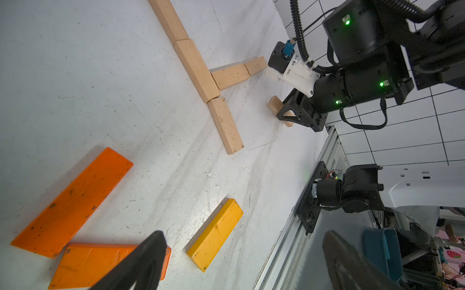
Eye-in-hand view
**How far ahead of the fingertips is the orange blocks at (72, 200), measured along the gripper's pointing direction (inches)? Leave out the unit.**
1.7

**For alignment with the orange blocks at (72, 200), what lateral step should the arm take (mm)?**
left by 145

